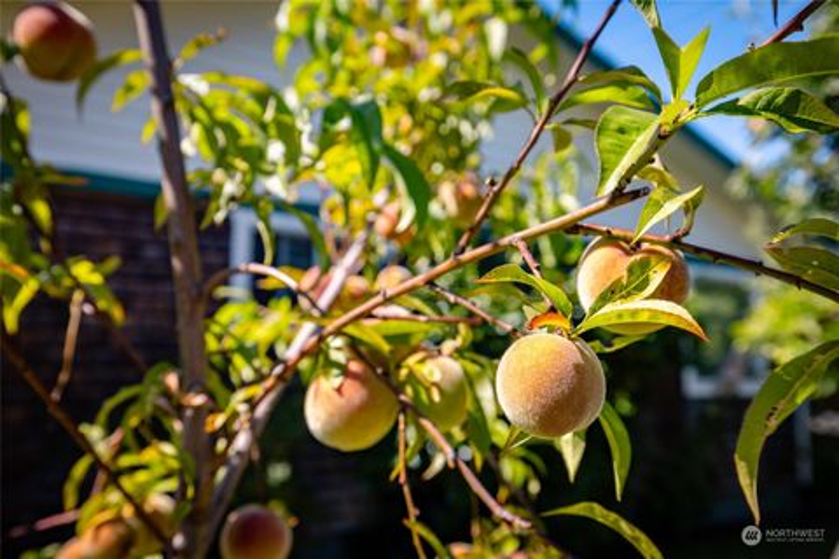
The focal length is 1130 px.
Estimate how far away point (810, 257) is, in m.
0.590
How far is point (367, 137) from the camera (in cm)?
69.8
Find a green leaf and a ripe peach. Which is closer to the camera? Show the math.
Green leaf: at (644, 317), depth ≈ 57.1 cm
Ripe peach: at (616, 266), depth ≈ 63.7 cm
Comparison: 57.1 < 63.7
Answer: green leaf
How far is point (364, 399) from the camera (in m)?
0.792
